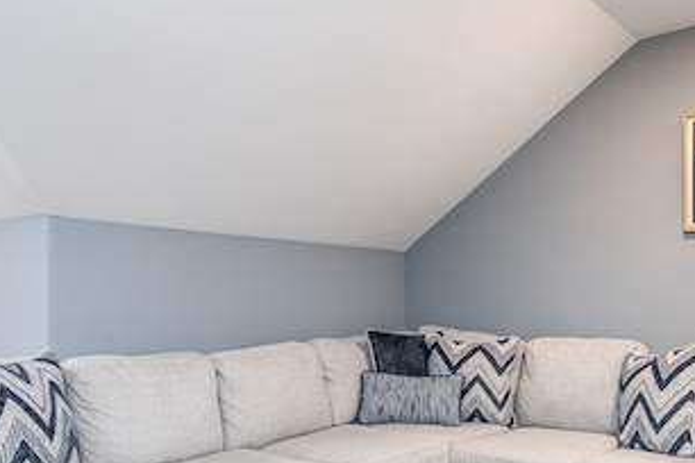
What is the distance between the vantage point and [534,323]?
3675 millimetres

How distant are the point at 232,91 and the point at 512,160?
1778mm

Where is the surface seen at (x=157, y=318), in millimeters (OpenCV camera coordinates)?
(-806, 389, 3089)

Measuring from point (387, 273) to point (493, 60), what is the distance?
1552mm

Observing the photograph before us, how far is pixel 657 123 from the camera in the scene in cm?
333

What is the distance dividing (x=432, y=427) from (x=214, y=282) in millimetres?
1216

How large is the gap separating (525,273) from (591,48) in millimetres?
1179

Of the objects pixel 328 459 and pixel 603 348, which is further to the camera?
pixel 603 348

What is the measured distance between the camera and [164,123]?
2.68 meters

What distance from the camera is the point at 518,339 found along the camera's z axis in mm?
3454

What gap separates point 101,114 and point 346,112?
0.97m

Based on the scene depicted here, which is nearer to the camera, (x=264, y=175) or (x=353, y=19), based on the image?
(x=353, y=19)

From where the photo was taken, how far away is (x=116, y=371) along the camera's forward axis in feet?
8.31

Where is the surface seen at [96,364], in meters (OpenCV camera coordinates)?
(-0.87, 0.48, 2.52)

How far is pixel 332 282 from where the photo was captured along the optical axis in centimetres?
388

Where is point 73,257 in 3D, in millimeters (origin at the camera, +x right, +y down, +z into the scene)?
(-1053, 116, 2860)

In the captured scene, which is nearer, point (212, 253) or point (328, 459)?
point (328, 459)

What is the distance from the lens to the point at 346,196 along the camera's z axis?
355cm

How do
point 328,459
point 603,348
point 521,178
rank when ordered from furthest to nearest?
point 521,178
point 603,348
point 328,459

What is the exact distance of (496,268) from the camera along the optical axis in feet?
12.7

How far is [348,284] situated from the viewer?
3.97 m

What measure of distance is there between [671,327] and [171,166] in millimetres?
2362

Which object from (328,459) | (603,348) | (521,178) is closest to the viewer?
(328,459)
